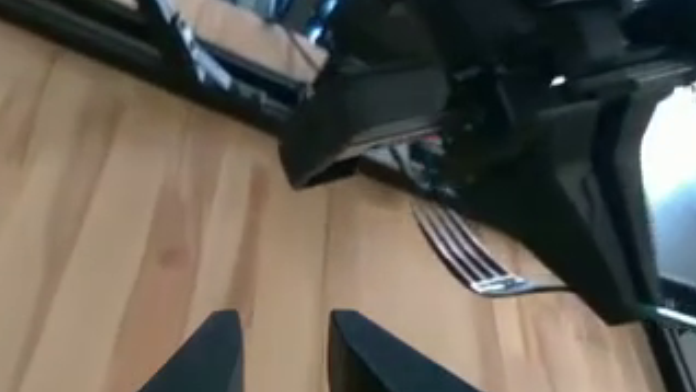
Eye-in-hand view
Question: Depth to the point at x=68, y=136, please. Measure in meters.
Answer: I'd estimate 0.517 meters.

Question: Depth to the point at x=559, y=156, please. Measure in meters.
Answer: I'd estimate 0.244 meters.

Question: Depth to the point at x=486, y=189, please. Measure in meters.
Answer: I'd estimate 0.264 meters.

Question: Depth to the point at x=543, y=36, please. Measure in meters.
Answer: I'd estimate 0.244 meters.

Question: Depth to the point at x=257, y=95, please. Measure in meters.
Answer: I'd estimate 0.635 meters.

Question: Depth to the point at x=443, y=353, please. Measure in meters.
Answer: I'd estimate 0.570 meters.

